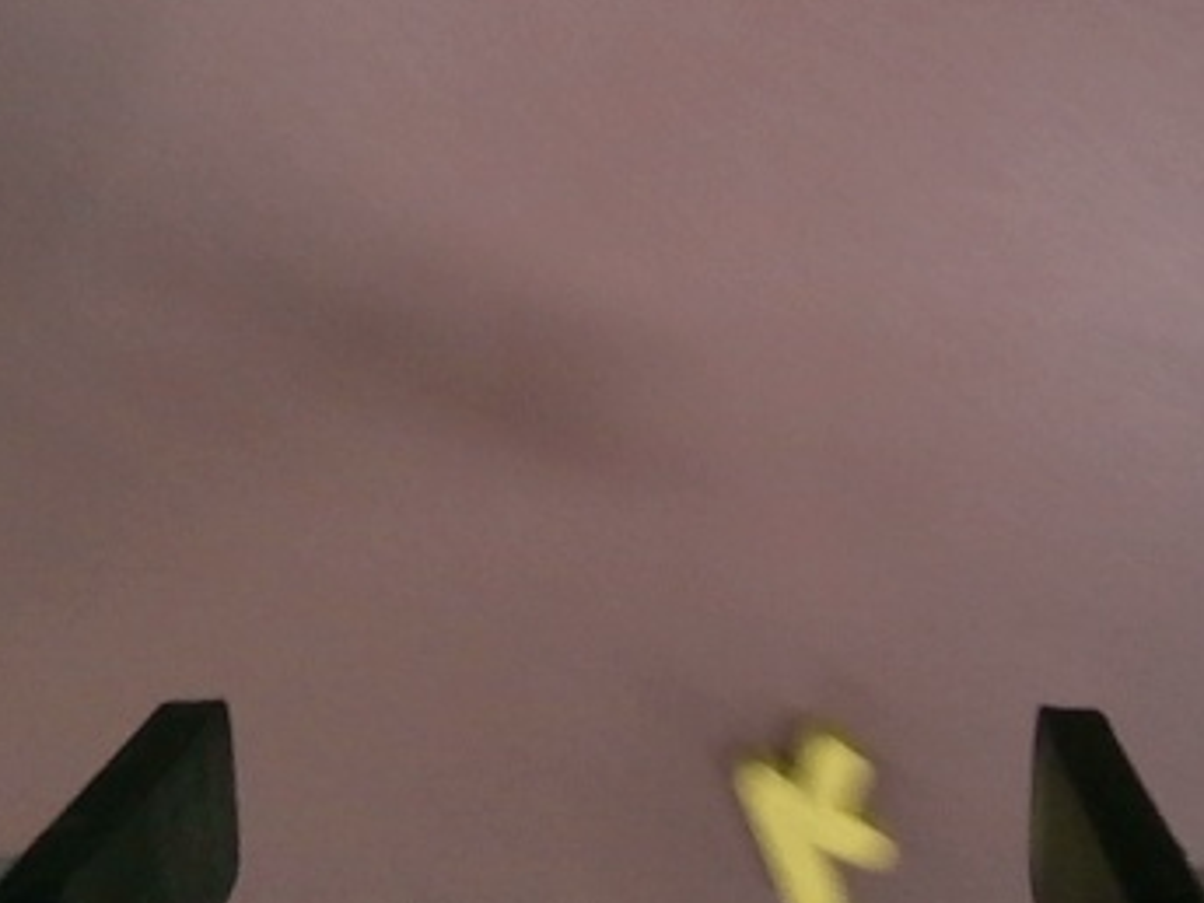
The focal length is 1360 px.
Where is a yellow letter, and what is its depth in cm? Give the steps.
Pixel: (810, 827)
Opposite edges: (761, 859), (871, 813)
Apparent size = sqrt((871 - 761)^2 + (859 - 813)^2) = 119 px
True size ≈ 2.2 cm
Depth = focal length * true size / apparent size = 1360 * 2.2 / 119 = 25.1 cm
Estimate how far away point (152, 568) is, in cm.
24.7
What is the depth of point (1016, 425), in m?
0.25
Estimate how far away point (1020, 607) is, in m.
0.26
